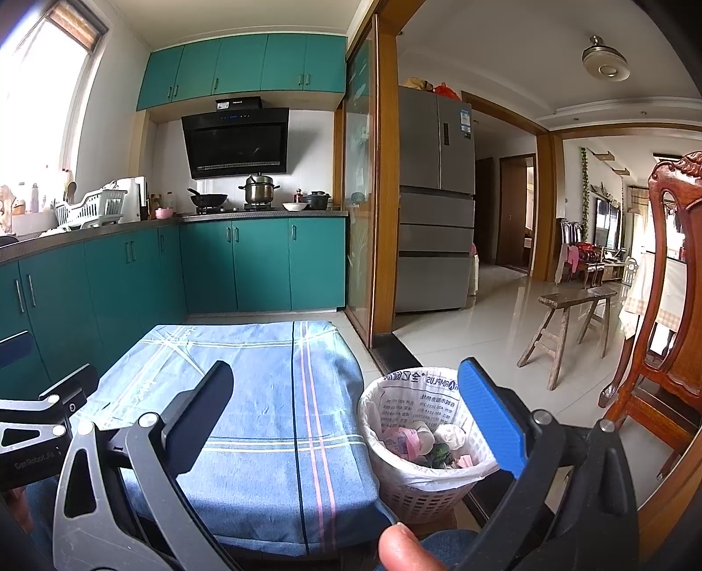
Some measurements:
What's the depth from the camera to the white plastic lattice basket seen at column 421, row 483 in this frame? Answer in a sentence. The distance between the lens and the white plastic lattice basket seen at column 421, row 483 is 0.9 feet.
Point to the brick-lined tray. The camera can't see the brick-lined tray from here.
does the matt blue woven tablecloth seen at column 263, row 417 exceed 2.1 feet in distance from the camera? no
